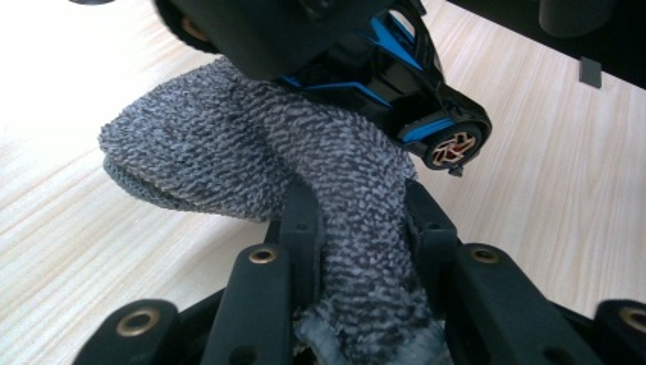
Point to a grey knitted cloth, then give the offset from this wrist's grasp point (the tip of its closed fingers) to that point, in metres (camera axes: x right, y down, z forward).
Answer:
(252, 152), offset (-0.029, -0.016, -0.021)

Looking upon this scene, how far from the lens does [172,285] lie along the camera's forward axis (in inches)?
6.88

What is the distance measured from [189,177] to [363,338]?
6.1 cm

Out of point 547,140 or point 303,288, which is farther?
point 547,140

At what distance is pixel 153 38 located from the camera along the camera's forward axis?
0.272m

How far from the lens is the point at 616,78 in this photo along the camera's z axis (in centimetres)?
34.5

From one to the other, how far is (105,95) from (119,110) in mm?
19

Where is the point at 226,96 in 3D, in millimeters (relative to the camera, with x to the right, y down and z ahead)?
(-28, -25, 94)

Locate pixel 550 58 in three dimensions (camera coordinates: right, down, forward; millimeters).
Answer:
(241, -132, 347)

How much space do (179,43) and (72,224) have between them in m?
0.168

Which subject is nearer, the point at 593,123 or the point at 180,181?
the point at 180,181

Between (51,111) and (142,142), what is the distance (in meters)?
0.184

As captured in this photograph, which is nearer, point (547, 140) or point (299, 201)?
point (299, 201)

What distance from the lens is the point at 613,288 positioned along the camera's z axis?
0.695ft

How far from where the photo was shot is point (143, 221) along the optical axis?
190 millimetres

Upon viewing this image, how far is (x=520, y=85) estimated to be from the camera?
0.312 meters

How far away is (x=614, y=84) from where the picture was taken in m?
0.339

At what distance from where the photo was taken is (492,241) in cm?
21.7
